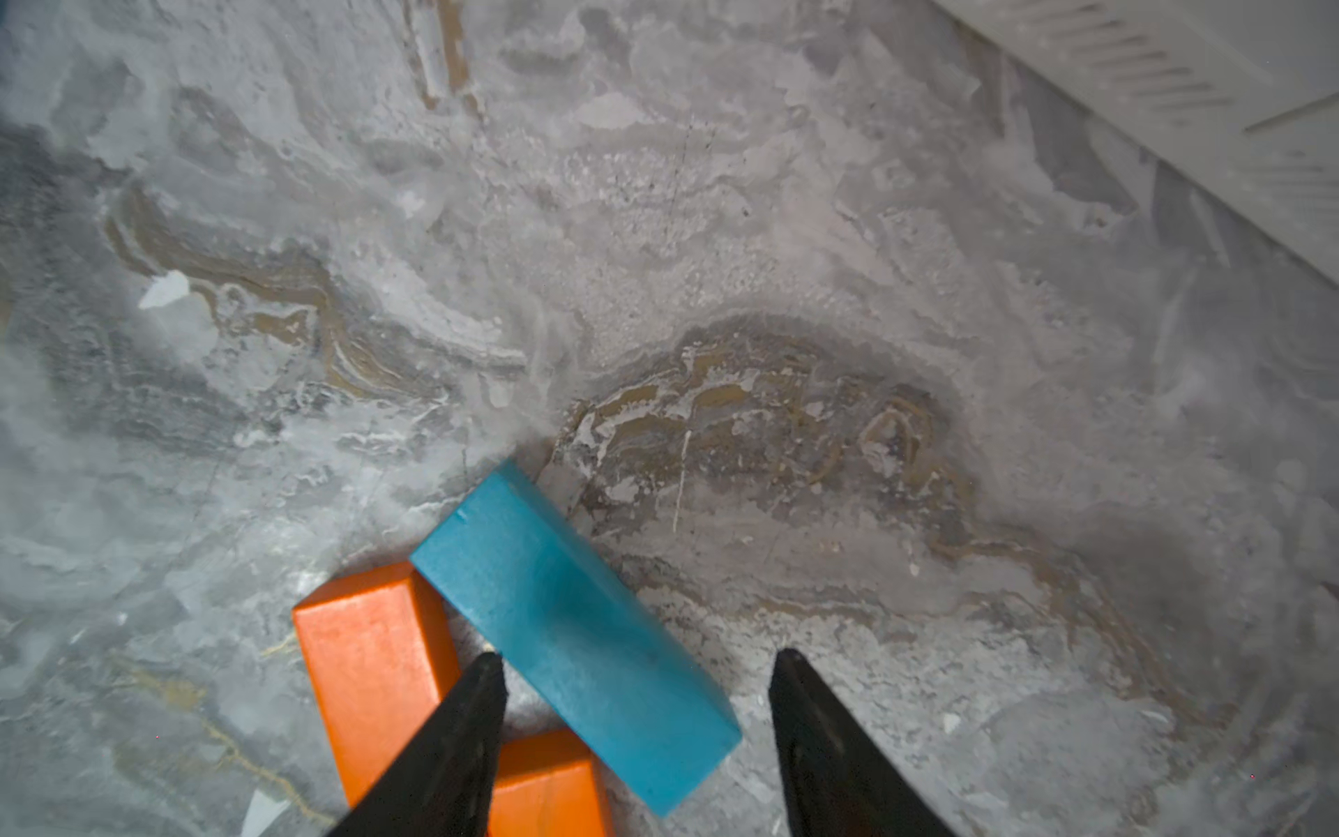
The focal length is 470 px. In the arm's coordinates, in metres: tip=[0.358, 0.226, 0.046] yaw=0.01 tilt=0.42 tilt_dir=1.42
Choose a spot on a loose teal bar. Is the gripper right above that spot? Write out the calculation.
Loose teal bar: pixel (573, 629)
Where the gripper would land: (639, 626)
Offset right in the image ≈ -0.016 m
Offset up in the image ≈ 0.000 m
Image right, in the arm's axes = (cos(yaw), sin(yaw)) = (cos(0.01), sin(0.01)) = (1.000, 0.010)
Image up, in the arm's axes = (-sin(yaw), cos(yaw)) = (-0.010, 1.000)
Move = offset right × image right + offset up × image up = -0.016 × (1.000, 0.010) + 0.000 × (-0.010, 1.000) = (-0.016, 0.000) m
New position = tip + move = (0.358, 0.226) + (-0.016, 0.000) = (0.342, 0.226) m
Distance to move = √((-0.016)² + 0.000²) = 0.016 m
Lined up (within 0.02 m)? 0.016 < 0.02, so yes
